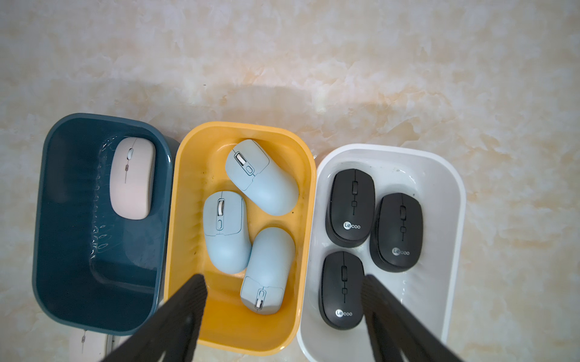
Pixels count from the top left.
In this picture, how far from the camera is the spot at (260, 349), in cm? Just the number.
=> 23.2
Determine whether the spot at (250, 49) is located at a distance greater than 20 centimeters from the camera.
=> yes
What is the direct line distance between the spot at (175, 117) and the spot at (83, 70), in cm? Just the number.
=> 15.8
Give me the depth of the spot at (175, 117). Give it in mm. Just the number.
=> 299
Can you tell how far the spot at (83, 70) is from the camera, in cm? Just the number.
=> 30.5
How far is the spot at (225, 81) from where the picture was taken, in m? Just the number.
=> 0.294
